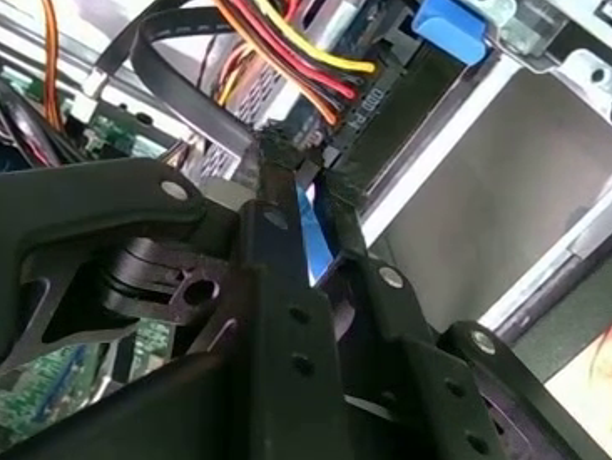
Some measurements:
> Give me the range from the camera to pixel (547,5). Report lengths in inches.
Roughly 6 inches.
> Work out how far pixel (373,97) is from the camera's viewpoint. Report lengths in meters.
Roughly 0.15 meters.
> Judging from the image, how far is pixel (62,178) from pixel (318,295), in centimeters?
Roughly 4 centimeters.
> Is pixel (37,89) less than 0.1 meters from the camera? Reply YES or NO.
NO.
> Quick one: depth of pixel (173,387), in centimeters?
Roughly 8 centimeters.
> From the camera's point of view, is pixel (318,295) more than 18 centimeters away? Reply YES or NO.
NO.
